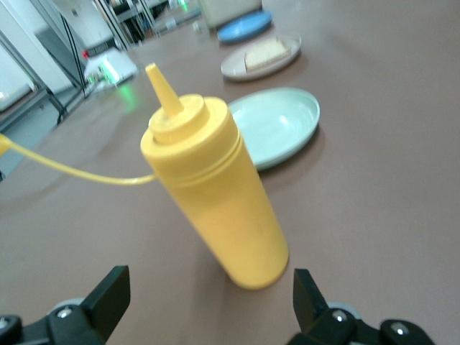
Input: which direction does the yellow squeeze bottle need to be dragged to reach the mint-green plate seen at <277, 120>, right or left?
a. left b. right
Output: b.
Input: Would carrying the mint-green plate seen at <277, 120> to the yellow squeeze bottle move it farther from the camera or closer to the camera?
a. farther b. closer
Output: b.
